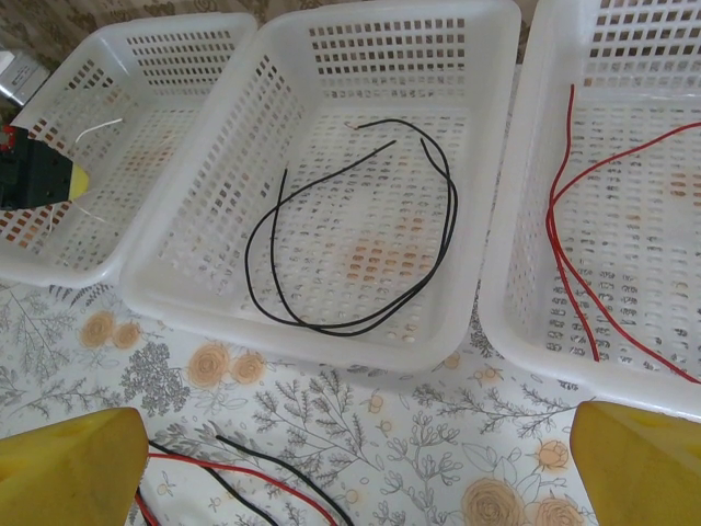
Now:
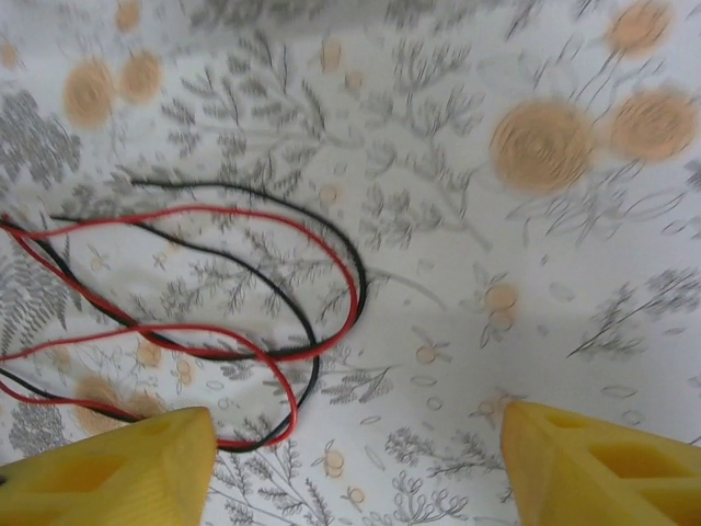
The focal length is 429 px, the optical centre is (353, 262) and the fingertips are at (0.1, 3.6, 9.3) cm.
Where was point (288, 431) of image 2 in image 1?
out of view
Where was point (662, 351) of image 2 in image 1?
out of view
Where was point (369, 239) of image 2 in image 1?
out of view
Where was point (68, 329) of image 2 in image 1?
out of view
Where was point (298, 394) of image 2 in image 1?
out of view
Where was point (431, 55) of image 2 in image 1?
[435, 427]
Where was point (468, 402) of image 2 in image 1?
out of view
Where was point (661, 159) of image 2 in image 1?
out of view
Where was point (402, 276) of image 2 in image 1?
out of view
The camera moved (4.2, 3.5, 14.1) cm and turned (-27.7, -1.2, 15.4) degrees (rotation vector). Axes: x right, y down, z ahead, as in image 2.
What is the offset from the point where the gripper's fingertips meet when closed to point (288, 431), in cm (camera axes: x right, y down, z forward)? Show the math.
Match in image 1: out of view, so can't triangulate
Estimated depth ≈ 21.5 cm
Right of the camera = (x − centre x) × depth ÷ focal length = (288 − 353) × 21.5 ÷ 429 = -3.3 cm
Down from the camera = (y − centre y) × depth ÷ focal length = (431 − 262) × 21.5 ÷ 429 = 8.5 cm
From the fingertips = (right, down, depth) − fingertips = (-3.3, 8.5, 21.5) − (0.1, 3.6, 9.3) = (-3.4, 4.9, 12.2) cm
If I closed now, would that point be between the fingertips? no
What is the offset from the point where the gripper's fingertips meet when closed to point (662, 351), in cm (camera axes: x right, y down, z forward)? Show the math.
Match in image 1: out of view, so can't triangulate
Estimated depth ≈ 16.6 cm
Right of the camera ≈ 12.1 cm
Down from the camera ≈ 3.5 cm
From the fingertips = (right, down, depth) − fingertips = (12.1, 3.5, 16.6) − (0.1, 3.6, 9.3) = (12.0, -0.1, 7.3) cm
If I closed now, would that point be between the fingertips? no
